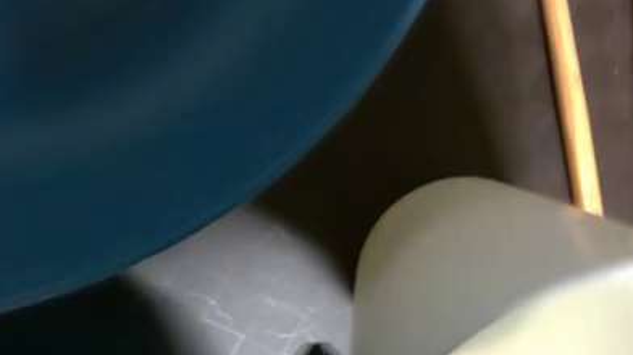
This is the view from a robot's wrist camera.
Operator: Find the distance between the spot at (167,328) and the camera.
Robot: Approximately 0.141m.
Operator: From this vantage point, how far off is the spot at (157,257)?
Robot: Approximately 0.138m.
Operator: In terms of distance from the camera, by what margin does the spot at (554,123) exceed the spot at (129,176)?
Robot: Approximately 0.057m.
Operator: Depth to the spot at (50,26), please.
Robot: Approximately 0.122m.
Operator: Based on this photo, what's the distance between the spot at (12,221) and the spot at (554,123)?
Robot: Approximately 0.143m.
